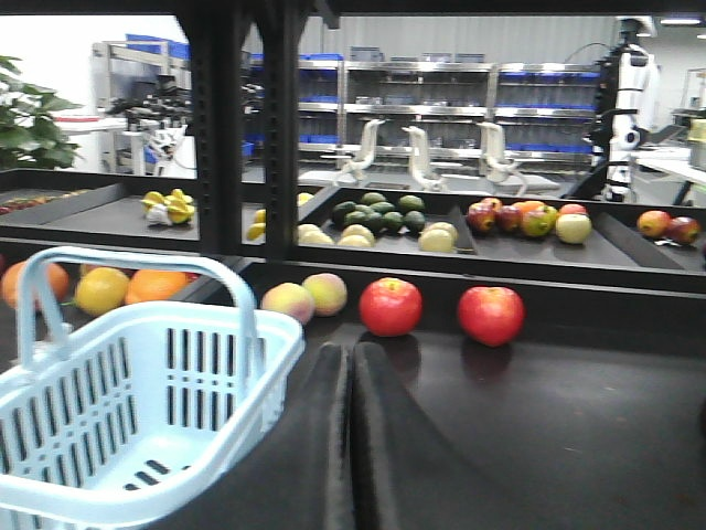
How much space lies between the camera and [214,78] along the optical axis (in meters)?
0.965

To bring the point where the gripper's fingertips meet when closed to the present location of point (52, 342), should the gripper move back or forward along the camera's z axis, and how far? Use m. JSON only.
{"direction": "forward", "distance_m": 0.341}

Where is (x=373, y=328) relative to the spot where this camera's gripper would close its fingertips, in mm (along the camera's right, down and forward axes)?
(35, 95, 715)

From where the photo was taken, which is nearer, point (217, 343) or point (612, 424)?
point (217, 343)

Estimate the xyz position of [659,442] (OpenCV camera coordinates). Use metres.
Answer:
(0.340, 0.215, 0.607)

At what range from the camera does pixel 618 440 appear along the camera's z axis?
0.608m

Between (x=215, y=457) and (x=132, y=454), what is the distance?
27.0 centimetres

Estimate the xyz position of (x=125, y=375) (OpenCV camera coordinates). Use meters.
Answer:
(-0.227, 0.130, 0.554)

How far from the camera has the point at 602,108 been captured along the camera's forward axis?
234.1cm

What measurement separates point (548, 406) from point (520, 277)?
0.378m

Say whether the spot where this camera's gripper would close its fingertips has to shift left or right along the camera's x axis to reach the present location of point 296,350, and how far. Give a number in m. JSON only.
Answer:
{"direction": "left", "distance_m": 0.049}

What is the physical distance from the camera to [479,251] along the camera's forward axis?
1.326 meters

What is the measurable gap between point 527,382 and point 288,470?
0.721 m

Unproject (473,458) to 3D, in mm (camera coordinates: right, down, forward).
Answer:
(128, 220, 571)

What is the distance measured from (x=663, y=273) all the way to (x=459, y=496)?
3.464 ft

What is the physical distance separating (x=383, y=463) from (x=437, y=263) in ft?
3.214

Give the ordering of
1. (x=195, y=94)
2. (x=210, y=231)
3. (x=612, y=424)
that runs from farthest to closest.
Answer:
(x=210, y=231), (x=195, y=94), (x=612, y=424)

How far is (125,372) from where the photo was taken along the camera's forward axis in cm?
55.4

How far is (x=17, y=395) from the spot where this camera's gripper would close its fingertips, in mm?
397

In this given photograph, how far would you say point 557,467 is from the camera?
560 mm

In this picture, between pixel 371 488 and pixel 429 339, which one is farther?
pixel 429 339

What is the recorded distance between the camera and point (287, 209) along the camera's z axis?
3.301 ft

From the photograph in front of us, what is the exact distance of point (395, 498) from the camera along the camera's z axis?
6.4 cm

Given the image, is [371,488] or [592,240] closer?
[371,488]

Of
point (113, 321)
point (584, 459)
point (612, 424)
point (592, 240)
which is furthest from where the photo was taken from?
point (592, 240)

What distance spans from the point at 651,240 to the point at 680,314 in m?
0.681

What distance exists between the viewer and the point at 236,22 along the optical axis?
971mm
